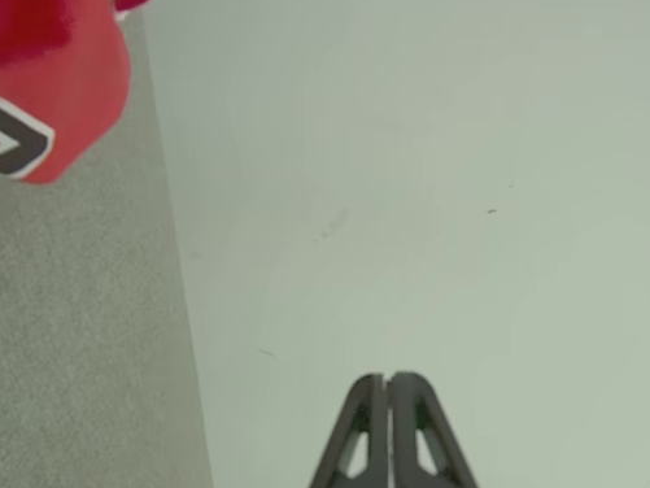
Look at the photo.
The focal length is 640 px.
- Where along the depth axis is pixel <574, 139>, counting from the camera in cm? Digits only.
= 62.3
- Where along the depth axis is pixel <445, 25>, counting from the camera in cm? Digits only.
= 59.8
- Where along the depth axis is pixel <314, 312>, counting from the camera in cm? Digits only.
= 70.7
